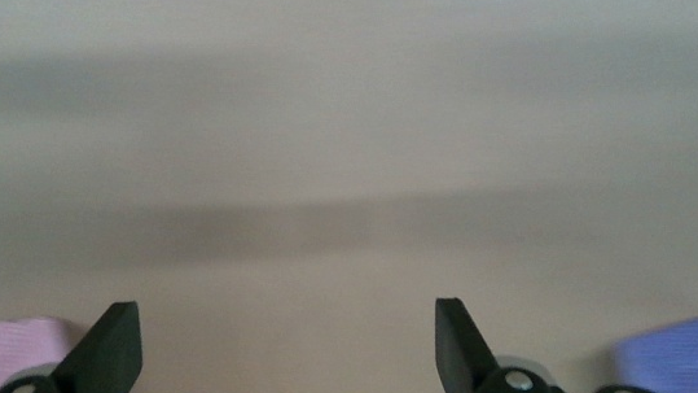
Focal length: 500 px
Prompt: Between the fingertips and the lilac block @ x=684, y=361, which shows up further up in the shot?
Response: The fingertips are further up in the shot.

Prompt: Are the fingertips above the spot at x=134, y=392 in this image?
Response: Yes.

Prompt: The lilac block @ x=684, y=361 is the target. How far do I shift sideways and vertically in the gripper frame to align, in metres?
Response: The gripper should go 0.215 metres to the right and 0.087 metres down.

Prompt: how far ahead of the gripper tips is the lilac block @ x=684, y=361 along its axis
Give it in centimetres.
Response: Looks like 10.4 centimetres.

